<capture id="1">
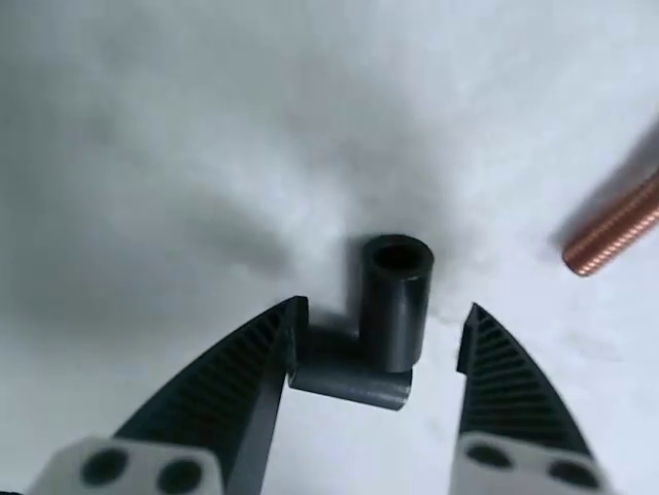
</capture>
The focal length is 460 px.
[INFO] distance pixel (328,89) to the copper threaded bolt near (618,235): 7.5 cm.
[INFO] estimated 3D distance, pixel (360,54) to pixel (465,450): 7.5 cm.
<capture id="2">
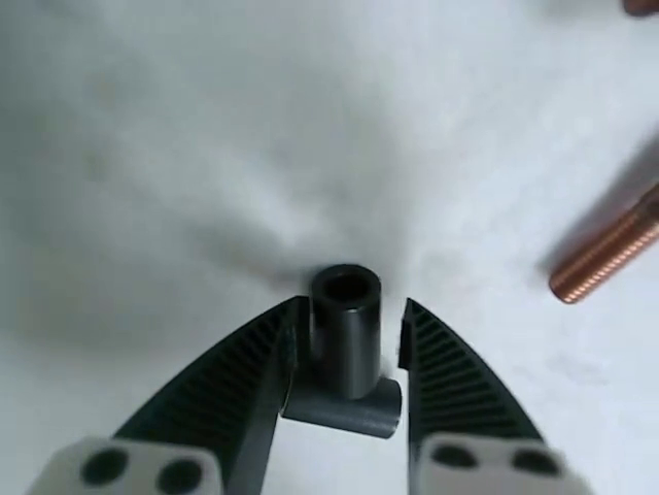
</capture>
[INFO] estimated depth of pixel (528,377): 14.4 cm.
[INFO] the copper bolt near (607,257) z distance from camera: 10.9 cm.
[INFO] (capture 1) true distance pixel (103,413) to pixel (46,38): 12.7 cm.
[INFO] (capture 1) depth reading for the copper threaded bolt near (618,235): 11.0 cm.
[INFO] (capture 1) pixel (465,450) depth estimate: 7.6 cm.
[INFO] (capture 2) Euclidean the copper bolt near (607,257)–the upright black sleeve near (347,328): 6.4 cm.
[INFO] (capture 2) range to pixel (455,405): 8.9 cm.
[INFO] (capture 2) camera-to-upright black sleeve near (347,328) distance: 11.5 cm.
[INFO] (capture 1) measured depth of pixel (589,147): 10.4 cm.
